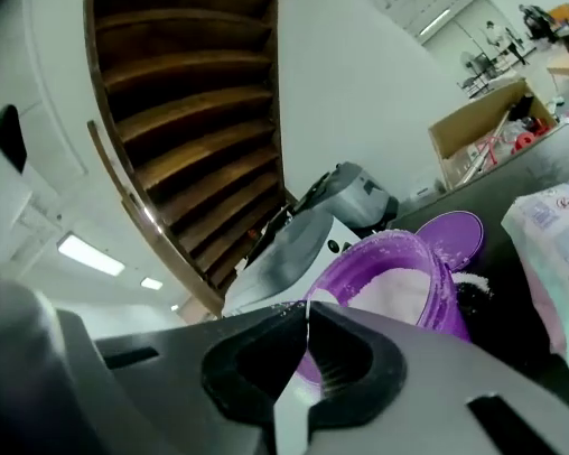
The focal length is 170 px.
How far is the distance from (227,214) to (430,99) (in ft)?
5.704

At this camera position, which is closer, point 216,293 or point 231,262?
point 216,293

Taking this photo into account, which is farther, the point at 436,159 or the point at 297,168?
the point at 297,168

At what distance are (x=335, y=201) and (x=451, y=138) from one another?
2.259 feet

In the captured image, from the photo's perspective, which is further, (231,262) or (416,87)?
(231,262)

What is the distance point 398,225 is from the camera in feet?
1.416

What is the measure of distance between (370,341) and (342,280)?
0.168 m

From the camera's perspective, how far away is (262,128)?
1310 mm

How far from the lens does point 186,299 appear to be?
4.700m

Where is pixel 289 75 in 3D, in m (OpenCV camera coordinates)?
(-0.001, -1.185, 1.051)

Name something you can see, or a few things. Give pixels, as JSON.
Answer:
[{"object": "bowl", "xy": [401, 287]}, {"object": "scoop handle", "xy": [286, 411]}]

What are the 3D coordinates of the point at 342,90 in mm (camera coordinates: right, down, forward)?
(383, -989, 953)

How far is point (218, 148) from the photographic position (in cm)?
106.9

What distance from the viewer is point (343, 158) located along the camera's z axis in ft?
4.267

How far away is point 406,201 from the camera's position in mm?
1200

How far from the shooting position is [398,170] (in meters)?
1.112

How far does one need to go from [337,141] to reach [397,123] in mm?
483

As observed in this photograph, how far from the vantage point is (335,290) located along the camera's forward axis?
0.714 feet
